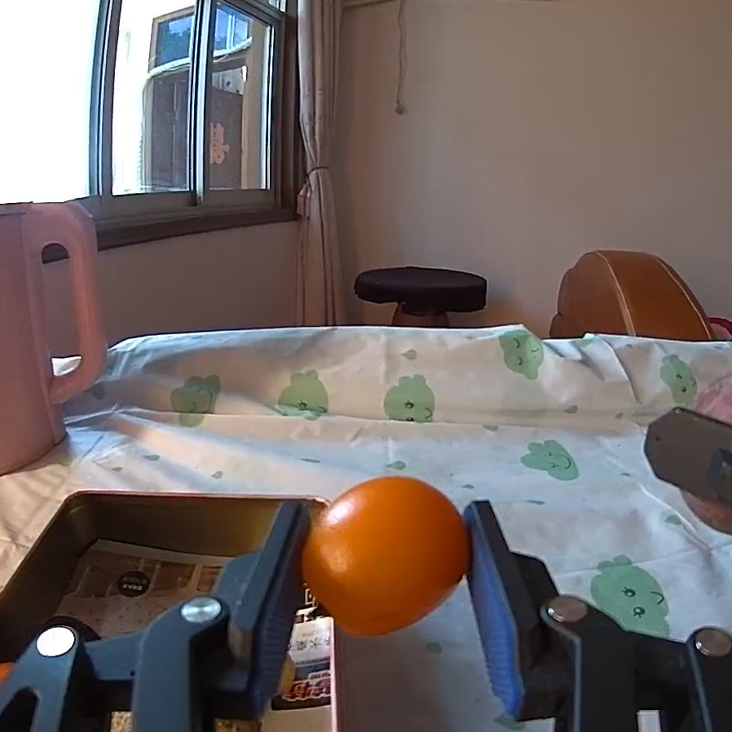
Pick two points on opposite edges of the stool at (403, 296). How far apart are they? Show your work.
True size ≈ 57.0 cm
Opposite edges: (355, 295), (485, 298)
Size in pixels = √((485 - 355)² + (298 - 295)²) = 130 px
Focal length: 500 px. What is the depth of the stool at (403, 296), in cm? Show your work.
Depth = focal length · true size / size in pixels = 500 · 57.0 / 130 = 219.2 cm
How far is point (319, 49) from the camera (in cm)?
192.3
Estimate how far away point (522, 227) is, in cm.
237.0
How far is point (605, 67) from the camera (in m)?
1.947
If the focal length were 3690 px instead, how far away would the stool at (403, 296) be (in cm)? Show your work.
Depth = focal length · true size / size in pixels = 3690 · 57.0 / 130 = 1617.9 cm
